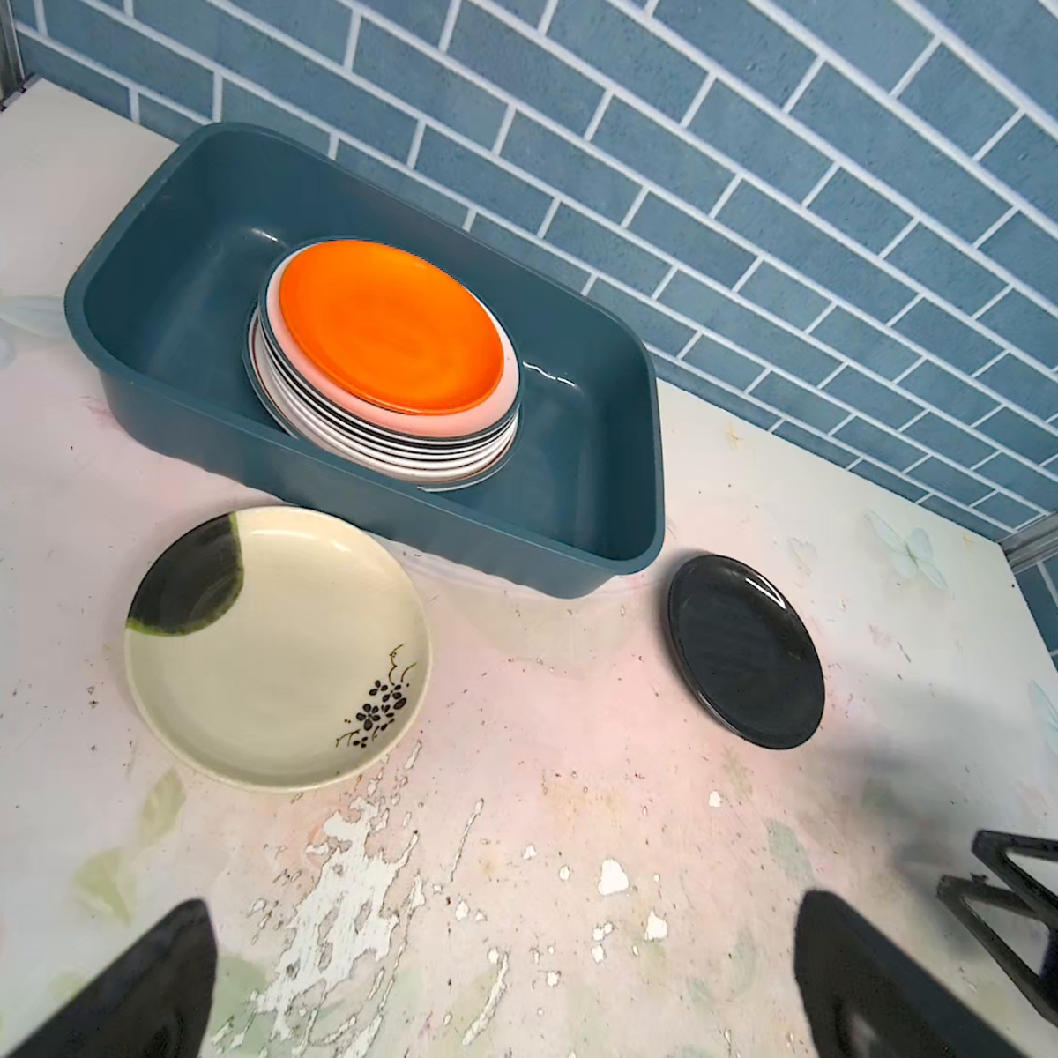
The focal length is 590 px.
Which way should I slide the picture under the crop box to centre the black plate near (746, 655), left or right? left
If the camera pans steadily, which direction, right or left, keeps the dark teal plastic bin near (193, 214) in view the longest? left
